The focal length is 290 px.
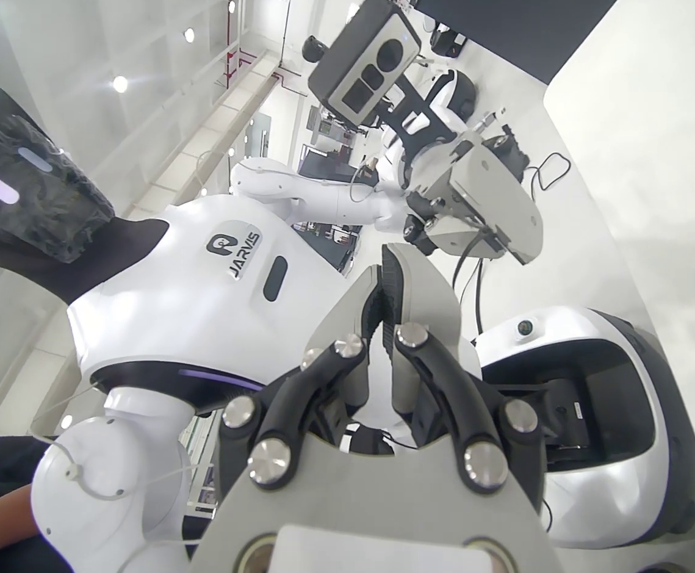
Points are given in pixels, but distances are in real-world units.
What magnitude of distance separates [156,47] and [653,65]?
7.434 m

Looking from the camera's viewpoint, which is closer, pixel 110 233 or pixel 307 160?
pixel 110 233

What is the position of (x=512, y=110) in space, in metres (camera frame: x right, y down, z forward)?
(1.168, -1.227, 1.851)

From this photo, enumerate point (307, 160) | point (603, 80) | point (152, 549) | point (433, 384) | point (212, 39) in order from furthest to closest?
point (212, 39) → point (307, 160) → point (603, 80) → point (152, 549) → point (433, 384)

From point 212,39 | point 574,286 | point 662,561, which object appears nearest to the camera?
point 662,561

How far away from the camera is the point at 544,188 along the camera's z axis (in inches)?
56.01

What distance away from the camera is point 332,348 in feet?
0.296

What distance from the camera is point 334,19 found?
5.125m

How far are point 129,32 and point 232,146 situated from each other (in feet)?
8.780

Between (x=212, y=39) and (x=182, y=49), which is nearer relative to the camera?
(x=182, y=49)

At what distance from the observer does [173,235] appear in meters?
0.383

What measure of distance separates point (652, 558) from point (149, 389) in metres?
1.178

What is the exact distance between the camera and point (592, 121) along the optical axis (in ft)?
1.395

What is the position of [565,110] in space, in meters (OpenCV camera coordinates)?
(0.415, -0.331, 0.486)

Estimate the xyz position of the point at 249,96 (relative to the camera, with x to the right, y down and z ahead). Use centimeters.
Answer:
(-228.0, -452.9, 676.8)

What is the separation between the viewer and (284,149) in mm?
6933

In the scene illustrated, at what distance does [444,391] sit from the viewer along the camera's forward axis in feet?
0.242

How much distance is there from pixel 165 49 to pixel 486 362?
756.2cm

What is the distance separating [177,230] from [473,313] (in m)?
1.647

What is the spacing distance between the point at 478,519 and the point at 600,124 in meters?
0.608

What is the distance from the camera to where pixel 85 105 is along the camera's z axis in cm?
445.7

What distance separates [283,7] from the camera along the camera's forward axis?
5792mm

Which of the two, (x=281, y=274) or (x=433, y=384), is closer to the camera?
(x=433, y=384)
